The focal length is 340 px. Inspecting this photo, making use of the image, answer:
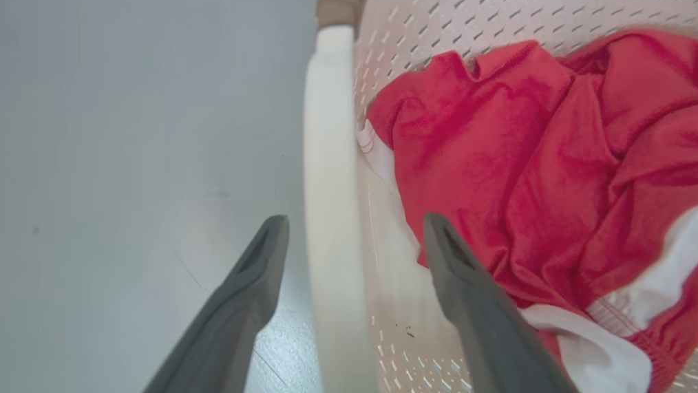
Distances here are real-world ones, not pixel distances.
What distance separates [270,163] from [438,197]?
4.18 inches

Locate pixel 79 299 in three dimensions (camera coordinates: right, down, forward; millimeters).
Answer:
(-167, 64, 210)

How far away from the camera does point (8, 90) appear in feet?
0.67

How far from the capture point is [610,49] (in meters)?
0.17

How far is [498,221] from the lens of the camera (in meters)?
0.20

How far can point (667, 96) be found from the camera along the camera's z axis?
0.521 feet

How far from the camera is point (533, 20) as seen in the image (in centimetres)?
17.0

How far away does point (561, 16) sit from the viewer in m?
0.17

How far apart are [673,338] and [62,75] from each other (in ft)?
1.19

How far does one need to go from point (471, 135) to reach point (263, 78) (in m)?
0.13

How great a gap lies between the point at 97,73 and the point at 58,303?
5.66 inches

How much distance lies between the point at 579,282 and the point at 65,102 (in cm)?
31.4

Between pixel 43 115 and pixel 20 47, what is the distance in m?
0.04

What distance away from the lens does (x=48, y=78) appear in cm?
20.7

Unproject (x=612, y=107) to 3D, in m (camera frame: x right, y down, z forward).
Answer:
(0.139, -0.048, 0.170)

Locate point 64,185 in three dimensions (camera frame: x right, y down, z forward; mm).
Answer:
(-175, -7, 209)

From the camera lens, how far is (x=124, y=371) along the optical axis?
21.1 centimetres

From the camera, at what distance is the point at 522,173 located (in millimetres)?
192
